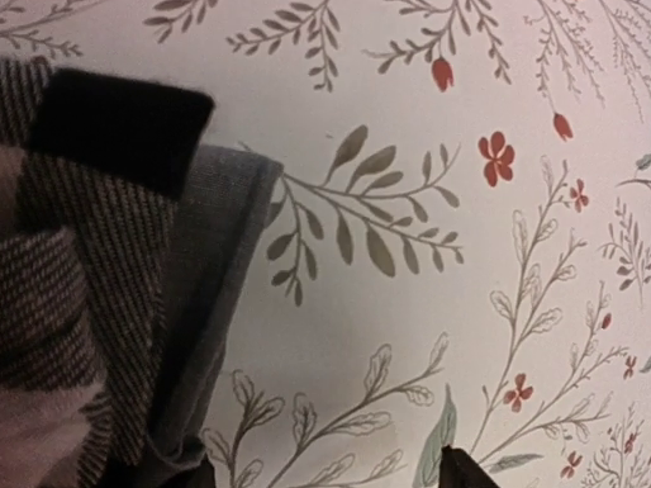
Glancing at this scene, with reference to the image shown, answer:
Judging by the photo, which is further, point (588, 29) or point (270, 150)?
point (588, 29)

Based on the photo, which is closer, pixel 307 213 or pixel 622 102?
pixel 307 213

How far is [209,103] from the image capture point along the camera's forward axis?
0.312 feet

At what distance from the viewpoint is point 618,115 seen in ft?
0.509

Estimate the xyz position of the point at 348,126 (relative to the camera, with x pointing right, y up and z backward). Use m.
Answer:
(0.006, 0.030, -0.107)

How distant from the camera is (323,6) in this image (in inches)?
4.06

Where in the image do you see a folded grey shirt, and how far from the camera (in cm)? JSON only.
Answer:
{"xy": [218, 285], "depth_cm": 9.5}

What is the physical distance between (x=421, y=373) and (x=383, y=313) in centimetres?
2.3

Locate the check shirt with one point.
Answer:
(38,320)

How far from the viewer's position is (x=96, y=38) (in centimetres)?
8.3

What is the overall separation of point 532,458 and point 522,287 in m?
0.070

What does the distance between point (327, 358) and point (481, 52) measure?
104 mm

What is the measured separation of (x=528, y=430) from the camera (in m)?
0.136

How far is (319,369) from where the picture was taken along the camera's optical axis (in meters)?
0.105

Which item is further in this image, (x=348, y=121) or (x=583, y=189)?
(x=583, y=189)

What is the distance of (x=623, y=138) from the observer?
156 mm

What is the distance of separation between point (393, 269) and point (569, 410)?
0.105m

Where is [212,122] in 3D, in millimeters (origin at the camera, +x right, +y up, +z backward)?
(-26, 28, -94)

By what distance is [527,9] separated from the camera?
0.133 metres
